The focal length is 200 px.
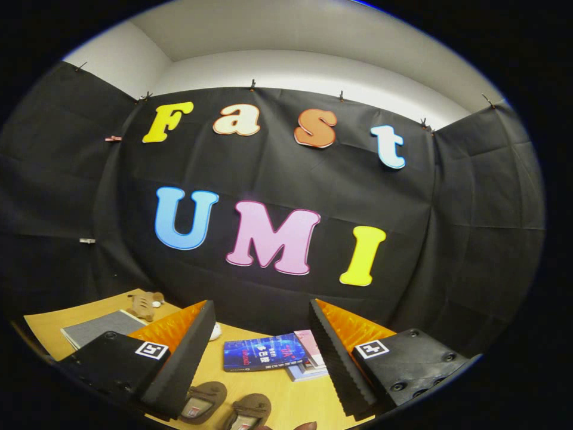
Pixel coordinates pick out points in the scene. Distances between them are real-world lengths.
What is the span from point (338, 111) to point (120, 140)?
1447 mm

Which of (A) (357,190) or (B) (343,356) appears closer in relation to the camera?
(B) (343,356)

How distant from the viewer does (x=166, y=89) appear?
98.1 centimetres

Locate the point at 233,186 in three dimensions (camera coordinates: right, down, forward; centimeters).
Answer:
(-23.4, -14.9, 83.6)

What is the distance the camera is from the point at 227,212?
0.82 meters

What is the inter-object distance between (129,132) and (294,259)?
1428 millimetres

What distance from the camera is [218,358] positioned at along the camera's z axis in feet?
1.50

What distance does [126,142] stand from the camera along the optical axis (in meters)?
0.91

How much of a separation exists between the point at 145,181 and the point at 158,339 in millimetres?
1099

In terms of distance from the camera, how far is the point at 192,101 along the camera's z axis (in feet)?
3.00

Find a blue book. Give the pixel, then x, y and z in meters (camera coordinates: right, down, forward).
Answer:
(261, 353), at (-0.064, 0.506, 0.470)

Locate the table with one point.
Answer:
[291, 401]

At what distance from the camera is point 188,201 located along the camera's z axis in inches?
32.76

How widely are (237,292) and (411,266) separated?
0.86m

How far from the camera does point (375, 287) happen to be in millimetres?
807

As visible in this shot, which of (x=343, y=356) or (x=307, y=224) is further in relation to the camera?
(x=307, y=224)

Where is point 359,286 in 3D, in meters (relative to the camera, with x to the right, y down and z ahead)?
(0.348, 0.375, 0.810)

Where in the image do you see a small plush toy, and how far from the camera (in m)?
(145, 304), 0.587 m

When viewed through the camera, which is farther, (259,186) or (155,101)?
(155,101)

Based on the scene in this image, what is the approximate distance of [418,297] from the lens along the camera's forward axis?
75.0cm
